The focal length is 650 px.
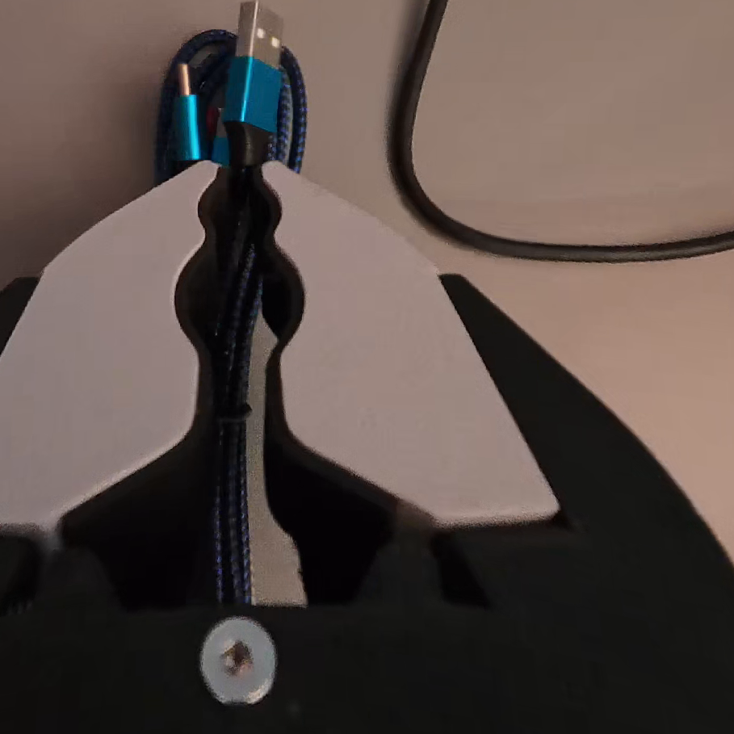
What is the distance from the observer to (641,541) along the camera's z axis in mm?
74

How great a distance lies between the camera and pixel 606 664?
65 millimetres

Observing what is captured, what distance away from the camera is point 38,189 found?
0.462 feet

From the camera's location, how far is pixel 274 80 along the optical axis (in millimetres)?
129

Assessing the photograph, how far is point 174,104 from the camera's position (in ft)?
0.425

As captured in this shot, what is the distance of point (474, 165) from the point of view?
0.173 metres

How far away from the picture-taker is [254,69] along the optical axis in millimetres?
123

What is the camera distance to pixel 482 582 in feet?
0.225

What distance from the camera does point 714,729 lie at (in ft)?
0.210
